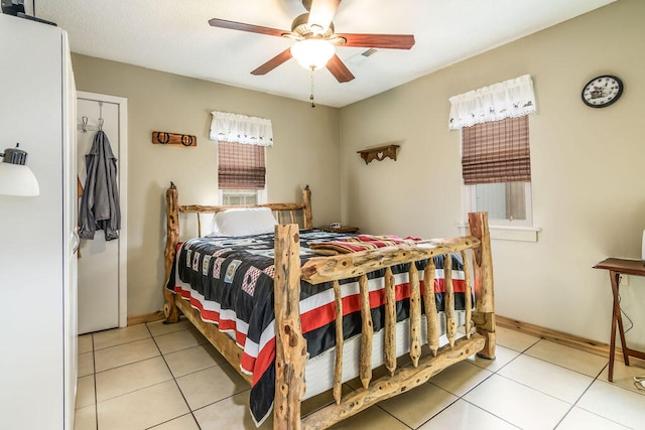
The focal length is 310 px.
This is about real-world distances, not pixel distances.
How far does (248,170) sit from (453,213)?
2.43 m

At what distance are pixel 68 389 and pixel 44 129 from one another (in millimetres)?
1142

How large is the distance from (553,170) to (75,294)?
3.66 m

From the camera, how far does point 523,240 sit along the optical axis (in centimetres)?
283

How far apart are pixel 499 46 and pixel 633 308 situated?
7.96ft

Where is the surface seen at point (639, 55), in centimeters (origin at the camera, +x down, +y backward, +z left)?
(-112, -221, -224)

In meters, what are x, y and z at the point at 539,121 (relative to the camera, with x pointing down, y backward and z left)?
(-0.81, -2.69, -1.87)

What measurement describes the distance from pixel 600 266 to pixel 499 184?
1173 mm

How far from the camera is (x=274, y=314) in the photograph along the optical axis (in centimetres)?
149

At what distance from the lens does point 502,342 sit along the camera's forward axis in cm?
266

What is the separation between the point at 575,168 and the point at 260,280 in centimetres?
260

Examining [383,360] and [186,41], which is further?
[186,41]

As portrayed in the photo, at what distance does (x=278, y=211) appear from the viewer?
159 inches

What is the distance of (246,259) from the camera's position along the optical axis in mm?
2025

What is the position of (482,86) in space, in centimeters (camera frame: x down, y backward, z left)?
(-126, -306, -156)

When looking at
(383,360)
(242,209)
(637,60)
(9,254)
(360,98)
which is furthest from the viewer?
(360,98)

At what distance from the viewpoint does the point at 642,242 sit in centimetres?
208

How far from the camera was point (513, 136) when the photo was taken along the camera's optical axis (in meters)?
2.89

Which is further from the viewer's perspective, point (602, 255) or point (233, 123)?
point (233, 123)

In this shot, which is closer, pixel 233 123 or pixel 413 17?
pixel 413 17

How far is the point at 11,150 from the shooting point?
1114 mm

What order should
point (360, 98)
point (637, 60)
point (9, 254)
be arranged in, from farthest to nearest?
point (360, 98) → point (637, 60) → point (9, 254)

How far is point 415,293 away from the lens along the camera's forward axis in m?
1.83
